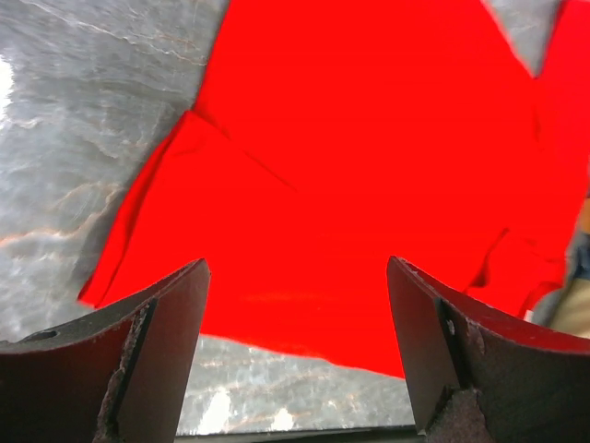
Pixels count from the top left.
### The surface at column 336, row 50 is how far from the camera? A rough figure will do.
approximately 255 millimeters

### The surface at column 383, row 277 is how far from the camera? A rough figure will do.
approximately 350 millimeters

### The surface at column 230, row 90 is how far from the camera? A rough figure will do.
approximately 225 millimeters

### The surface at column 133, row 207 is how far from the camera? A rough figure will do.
approximately 213 millimeters

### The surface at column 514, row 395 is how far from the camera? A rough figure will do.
approximately 61 millimeters

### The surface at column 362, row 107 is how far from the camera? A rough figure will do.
approximately 280 millimeters

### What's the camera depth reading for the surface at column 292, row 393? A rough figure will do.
approximately 339 millimeters

